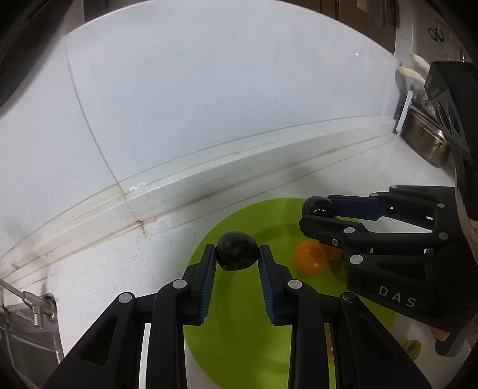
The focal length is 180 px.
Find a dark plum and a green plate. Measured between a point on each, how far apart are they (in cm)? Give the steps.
Dark plum: pixel (236, 249), depth ≈ 10.5 cm
Green plate: pixel (238, 347), depth ≈ 11.9 cm
Difference across the image ≈ 9.4 cm
Depth difference = 11.9 − 10.5 = 1.4 cm
Distance = √(difference across the image² + depth difference²) = √(9.4² + 1.4²) = 9.5 cm
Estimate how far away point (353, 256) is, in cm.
7.1
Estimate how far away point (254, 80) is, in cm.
17.2
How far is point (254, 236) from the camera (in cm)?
18.8
